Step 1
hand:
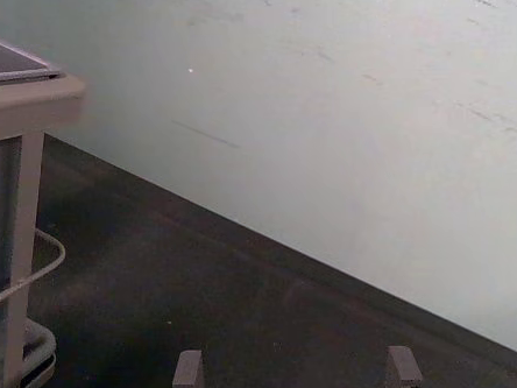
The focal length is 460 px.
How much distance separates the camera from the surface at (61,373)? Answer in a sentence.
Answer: The surface at (61,373) sits about 27.2 cm away.
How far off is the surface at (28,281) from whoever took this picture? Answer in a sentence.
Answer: Its depth is about 19.6 cm.
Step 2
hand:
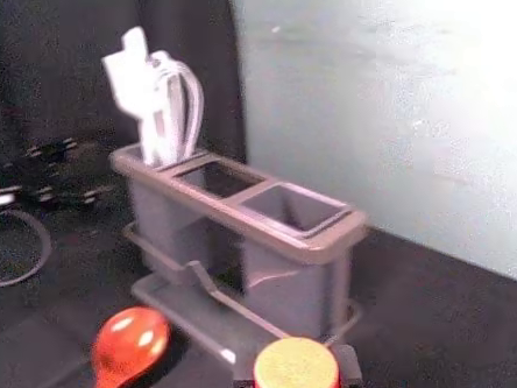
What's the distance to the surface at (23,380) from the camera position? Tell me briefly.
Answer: 39.4 cm.
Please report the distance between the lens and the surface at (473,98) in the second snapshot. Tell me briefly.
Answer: 75.6 cm.
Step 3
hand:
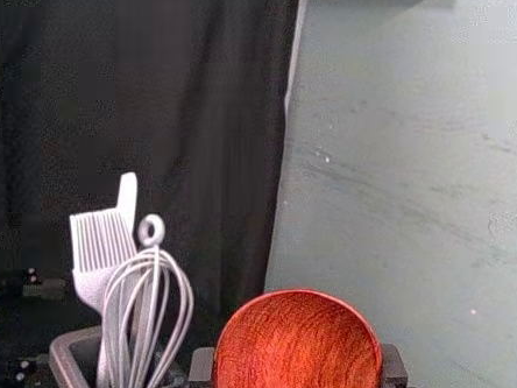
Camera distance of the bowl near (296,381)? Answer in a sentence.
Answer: The bowl near (296,381) sits about 16.0 cm away.
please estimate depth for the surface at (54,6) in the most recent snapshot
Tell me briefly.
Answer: Depth: 71.3 cm.
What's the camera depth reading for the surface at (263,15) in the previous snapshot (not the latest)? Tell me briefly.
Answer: 98.0 cm from the camera.
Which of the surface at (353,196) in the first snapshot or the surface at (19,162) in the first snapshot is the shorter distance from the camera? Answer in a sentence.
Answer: The surface at (19,162) in the first snapshot is nearer the lens.
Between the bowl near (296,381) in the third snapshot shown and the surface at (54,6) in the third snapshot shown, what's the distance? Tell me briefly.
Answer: Straight line: 73.8 cm.
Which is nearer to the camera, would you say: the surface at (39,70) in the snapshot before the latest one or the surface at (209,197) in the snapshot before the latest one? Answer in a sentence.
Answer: Pretty sure it's the surface at (209,197) in the snapshot before the latest one.
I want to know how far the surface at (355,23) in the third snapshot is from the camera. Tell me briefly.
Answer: Roughly 79.1 cm from the viewpoint.
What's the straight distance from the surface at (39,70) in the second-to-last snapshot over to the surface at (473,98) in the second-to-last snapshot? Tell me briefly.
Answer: About 80.0 cm apart.
